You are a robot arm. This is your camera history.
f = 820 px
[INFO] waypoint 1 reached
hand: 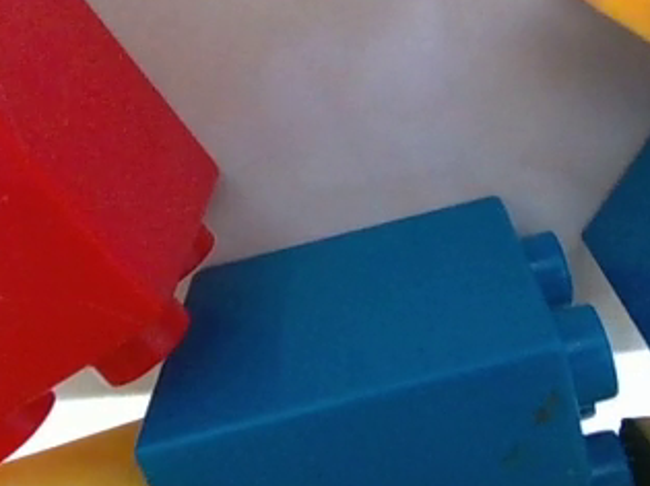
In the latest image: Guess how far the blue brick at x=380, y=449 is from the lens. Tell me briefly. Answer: Roughly 7.2 cm from the viewpoint.
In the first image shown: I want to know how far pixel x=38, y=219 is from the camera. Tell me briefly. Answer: It's about 6.5 cm away.
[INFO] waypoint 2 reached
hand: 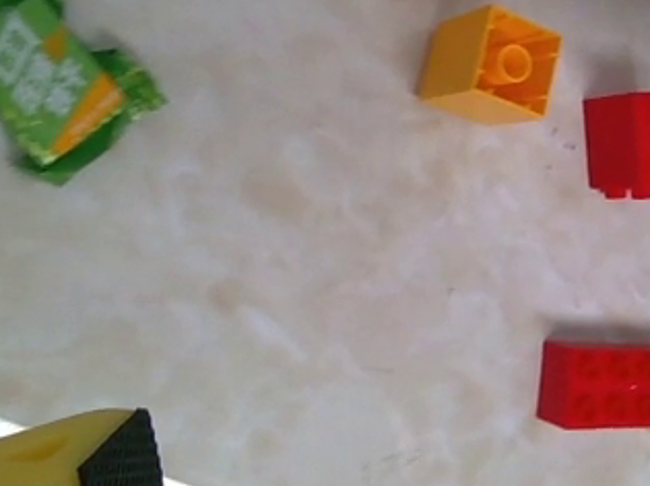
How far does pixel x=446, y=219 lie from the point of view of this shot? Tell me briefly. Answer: The camera is 31.0 cm from pixel x=446, y=219.
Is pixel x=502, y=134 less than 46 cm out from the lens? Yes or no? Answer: Yes.
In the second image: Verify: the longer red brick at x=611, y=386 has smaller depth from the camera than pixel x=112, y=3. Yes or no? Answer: No.
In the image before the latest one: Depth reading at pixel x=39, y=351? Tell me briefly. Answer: Around 7.0 cm.
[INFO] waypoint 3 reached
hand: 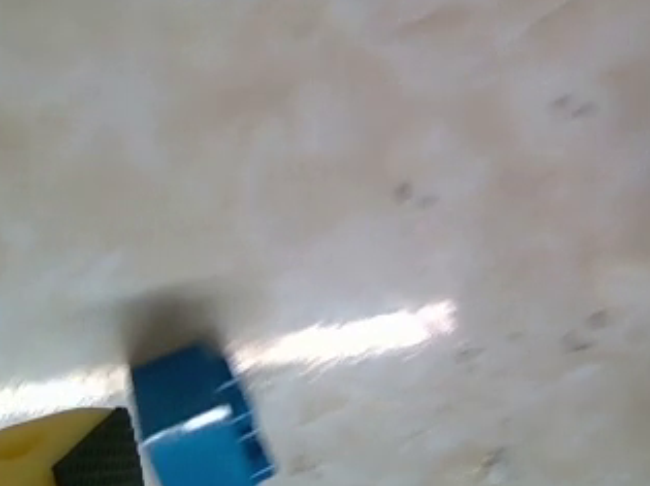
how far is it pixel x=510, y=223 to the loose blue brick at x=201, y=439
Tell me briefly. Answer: Best guess: 10.3 cm.
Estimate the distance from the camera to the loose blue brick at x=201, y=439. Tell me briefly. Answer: Roughly 18.7 cm from the viewpoint.
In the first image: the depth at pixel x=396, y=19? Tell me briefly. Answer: I'd estimate 8.7 cm.
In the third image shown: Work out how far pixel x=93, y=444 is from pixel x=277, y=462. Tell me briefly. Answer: Approximately 14.9 cm.
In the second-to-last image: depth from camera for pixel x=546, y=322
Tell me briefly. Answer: That's 33.0 cm.
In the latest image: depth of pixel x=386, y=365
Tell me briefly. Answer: Roughly 23.2 cm.
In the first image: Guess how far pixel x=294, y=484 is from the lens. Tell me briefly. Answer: Estimated at 7.4 cm.
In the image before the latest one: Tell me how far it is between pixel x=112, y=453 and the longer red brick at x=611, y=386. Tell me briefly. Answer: Around 27.2 cm.
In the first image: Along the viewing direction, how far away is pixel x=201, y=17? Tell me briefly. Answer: It's roughly 8.8 cm from the lens.
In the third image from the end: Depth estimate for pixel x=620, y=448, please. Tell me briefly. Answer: 7.9 cm from the camera.
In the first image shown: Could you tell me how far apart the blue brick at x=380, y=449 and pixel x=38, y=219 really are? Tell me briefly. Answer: Estimated: 3.4 cm.
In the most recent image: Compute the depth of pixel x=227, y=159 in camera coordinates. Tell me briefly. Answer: Maybe 20.0 cm.
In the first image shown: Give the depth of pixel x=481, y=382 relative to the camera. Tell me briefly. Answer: Pixel x=481, y=382 sits about 6.9 cm away.
